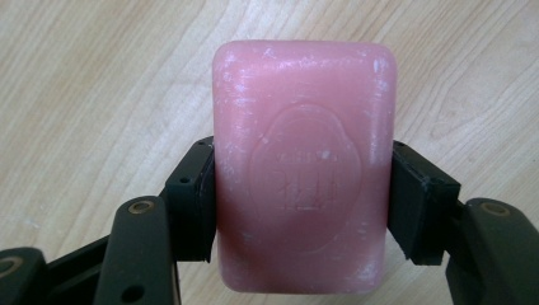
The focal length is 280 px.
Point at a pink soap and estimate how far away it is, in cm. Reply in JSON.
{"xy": [304, 92], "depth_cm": 7.3}
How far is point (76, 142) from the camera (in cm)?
14.0
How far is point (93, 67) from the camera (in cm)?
13.3
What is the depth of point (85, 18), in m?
0.13
